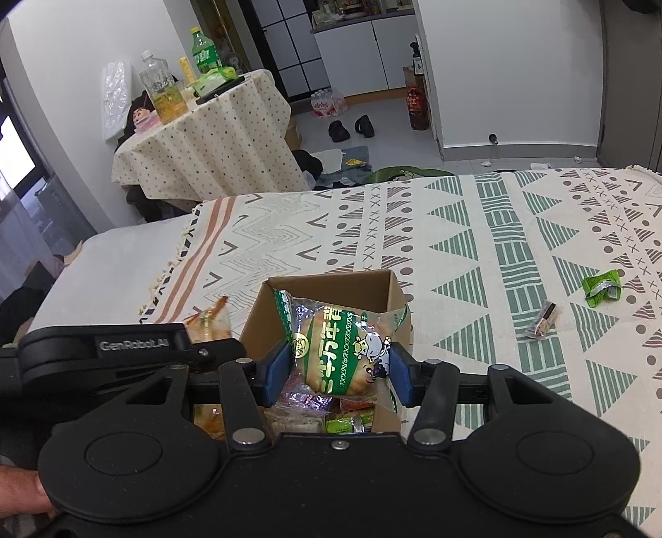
Prompt: Distance, the surface at (228, 187) to the surface at (157, 131)?
Response: 26.9 cm

Prompt: What's the distance from my viewpoint to the surface at (570, 224)?
Response: 38.9 cm

Prompt: Which one is deeper in the image, the surface at (228, 187) or the surface at (80, 229)?
Response: the surface at (80, 229)

Prompt: distance camera the surface at (367, 344)
Response: 13.2 cm

